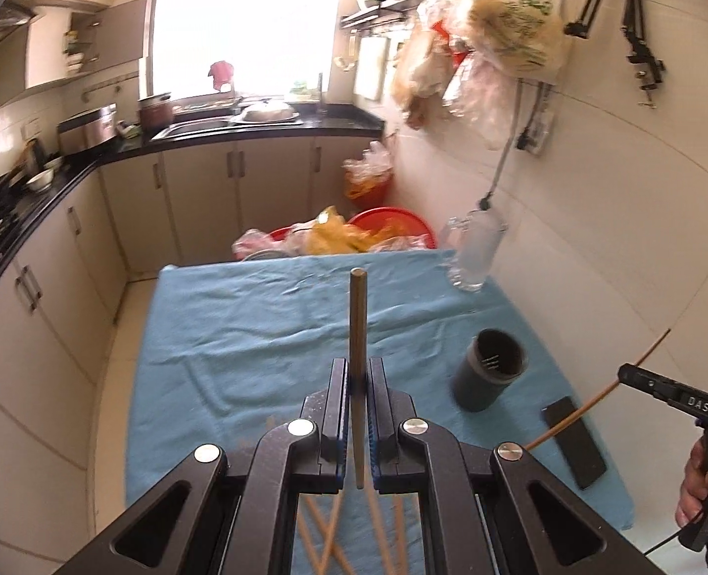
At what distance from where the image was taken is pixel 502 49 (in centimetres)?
40.6

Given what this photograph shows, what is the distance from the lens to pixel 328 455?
69 mm

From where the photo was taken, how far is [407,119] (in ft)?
3.212

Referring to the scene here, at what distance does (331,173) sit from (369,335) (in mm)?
1162

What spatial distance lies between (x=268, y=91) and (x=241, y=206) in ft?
2.693

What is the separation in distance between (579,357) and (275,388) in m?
0.617

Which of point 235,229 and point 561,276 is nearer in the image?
point 561,276

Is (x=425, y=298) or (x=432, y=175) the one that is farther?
(x=432, y=175)

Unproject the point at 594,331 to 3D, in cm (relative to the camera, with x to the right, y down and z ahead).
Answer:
(50.0, 9.0, 48.1)

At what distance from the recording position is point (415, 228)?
3.325 ft

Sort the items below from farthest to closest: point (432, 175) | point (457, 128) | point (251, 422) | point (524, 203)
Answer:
point (432, 175) > point (457, 128) > point (524, 203) > point (251, 422)

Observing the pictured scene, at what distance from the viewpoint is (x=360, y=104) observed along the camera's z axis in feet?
5.155

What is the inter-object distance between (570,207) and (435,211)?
1.849 ft

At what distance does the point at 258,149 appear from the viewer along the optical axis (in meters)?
1.252

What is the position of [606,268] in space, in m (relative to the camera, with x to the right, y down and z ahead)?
(0.497, -0.038, 0.444)

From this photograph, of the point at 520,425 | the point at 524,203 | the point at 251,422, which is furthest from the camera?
the point at 524,203

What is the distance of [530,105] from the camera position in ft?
1.746

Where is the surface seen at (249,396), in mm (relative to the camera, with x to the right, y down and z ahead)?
(-141, 146, 374)

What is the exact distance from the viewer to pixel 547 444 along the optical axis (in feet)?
1.138

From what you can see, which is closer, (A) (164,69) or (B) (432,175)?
(B) (432,175)

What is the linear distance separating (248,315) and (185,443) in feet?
0.772

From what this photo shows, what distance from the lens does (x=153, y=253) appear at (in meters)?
1.416

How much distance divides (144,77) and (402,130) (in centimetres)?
160.0
